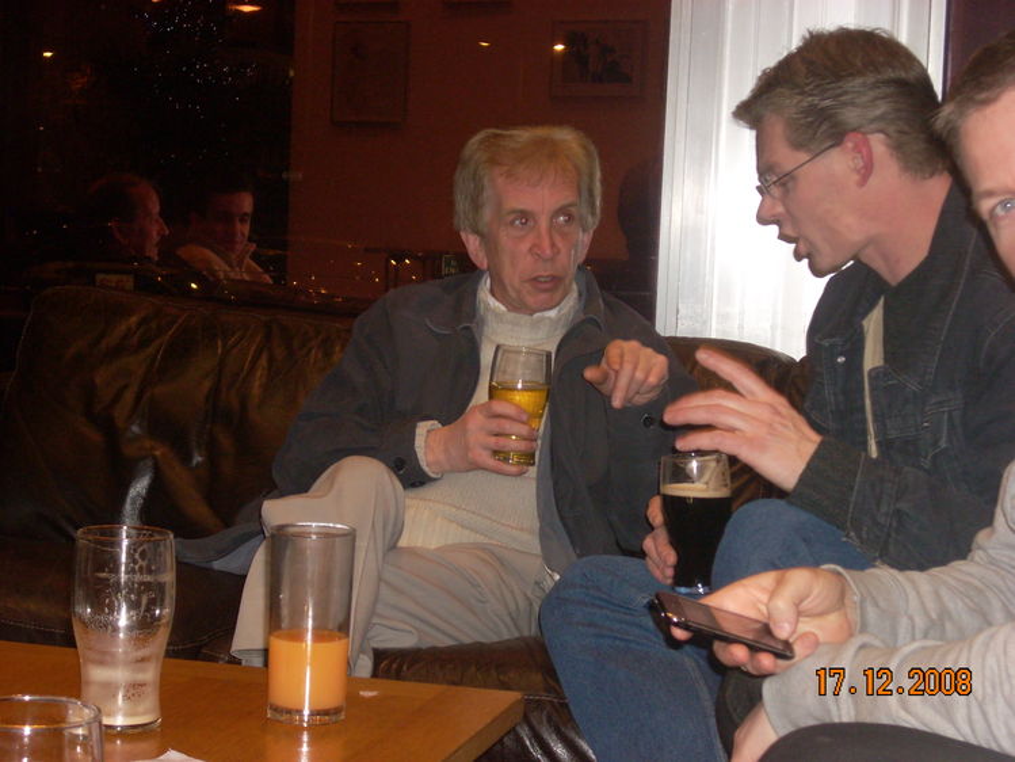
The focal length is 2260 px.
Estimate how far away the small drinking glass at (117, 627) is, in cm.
182.3
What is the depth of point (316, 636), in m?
1.83
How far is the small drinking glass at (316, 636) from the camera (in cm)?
186.8
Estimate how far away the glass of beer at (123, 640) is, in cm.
182.3
